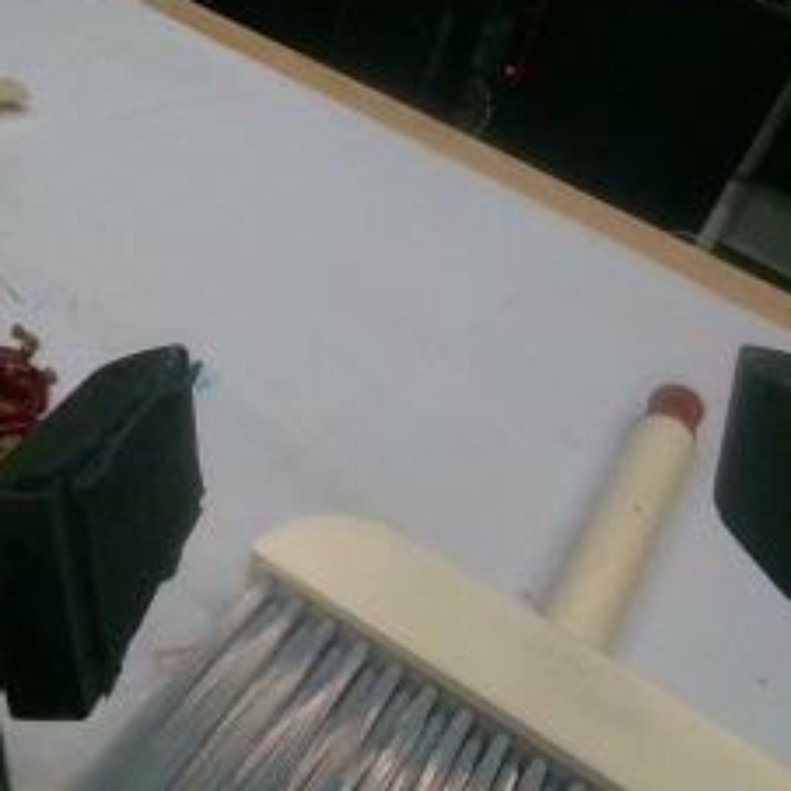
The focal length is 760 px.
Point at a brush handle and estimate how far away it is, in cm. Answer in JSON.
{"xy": [596, 582], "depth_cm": 23.0}
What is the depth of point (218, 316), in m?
0.299
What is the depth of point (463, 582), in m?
0.200
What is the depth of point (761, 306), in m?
0.459
